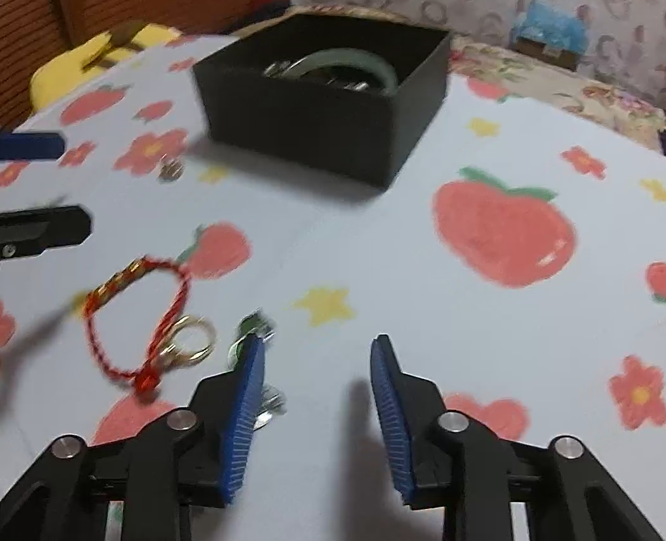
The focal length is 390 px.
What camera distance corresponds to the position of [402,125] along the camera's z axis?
0.607 feet

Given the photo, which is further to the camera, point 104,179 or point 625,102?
point 625,102

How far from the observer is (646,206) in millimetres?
194

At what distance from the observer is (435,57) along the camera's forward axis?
7.77 inches

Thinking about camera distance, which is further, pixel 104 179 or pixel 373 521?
pixel 104 179

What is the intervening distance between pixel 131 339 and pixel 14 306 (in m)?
0.09

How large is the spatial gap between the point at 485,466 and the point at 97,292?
17.4 cm

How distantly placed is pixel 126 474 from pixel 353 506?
7.5 cm

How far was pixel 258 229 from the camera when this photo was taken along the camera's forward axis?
190 mm

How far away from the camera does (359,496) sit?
113 mm

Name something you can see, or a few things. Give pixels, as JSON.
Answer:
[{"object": "ring", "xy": [190, 343]}]

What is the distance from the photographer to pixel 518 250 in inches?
6.92

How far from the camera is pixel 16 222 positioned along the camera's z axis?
0.12m

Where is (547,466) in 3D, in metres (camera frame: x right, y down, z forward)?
(0.047, 0.043, 0.068)

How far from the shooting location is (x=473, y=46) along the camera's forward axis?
1087mm

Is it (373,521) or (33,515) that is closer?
(33,515)

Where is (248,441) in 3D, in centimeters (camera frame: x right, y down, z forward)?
(-2.1, 4.3, 8.9)

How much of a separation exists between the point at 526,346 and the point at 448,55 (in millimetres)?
193
